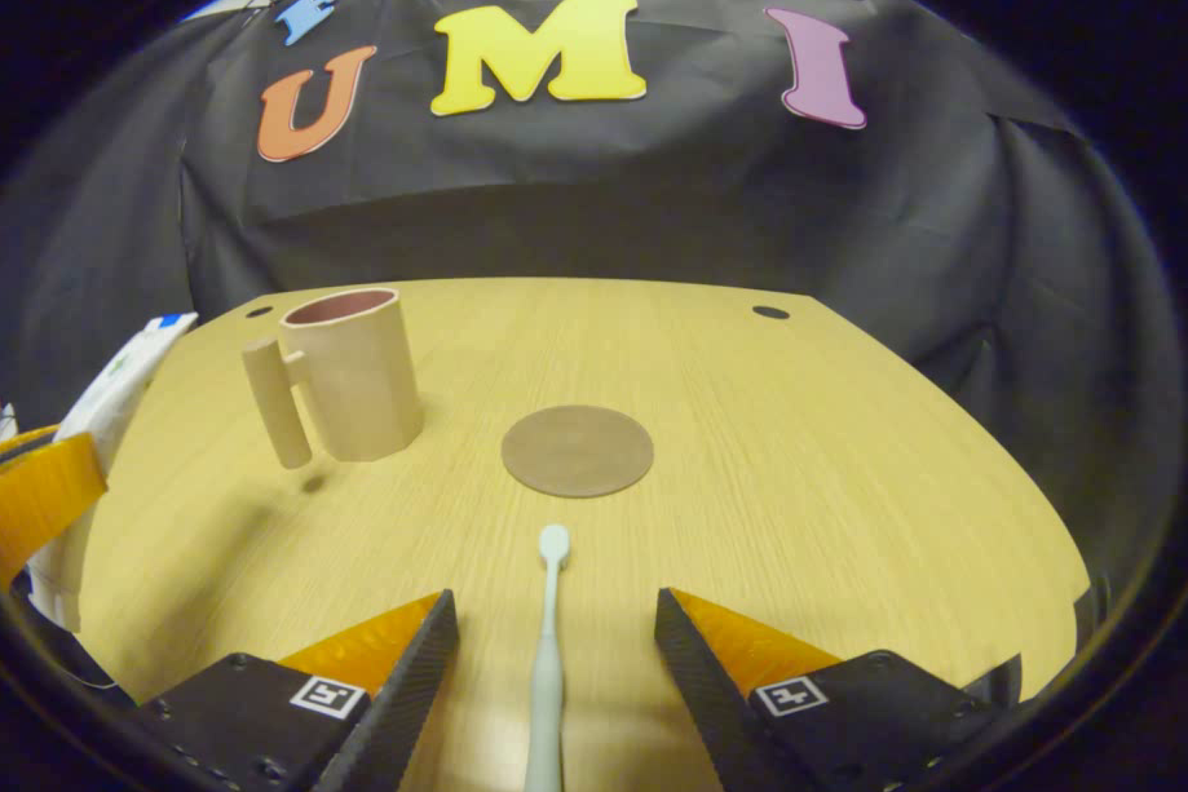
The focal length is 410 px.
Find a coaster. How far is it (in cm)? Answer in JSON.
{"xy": [577, 448], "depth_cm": 24.7}
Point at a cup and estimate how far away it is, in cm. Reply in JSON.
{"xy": [353, 375], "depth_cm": 19.6}
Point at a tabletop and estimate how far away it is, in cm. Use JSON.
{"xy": [830, 478], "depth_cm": 21.2}
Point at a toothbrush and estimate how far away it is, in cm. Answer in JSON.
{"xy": [546, 699], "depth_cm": 10.7}
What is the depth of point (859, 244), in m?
0.478
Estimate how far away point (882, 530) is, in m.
0.169
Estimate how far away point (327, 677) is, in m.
0.072
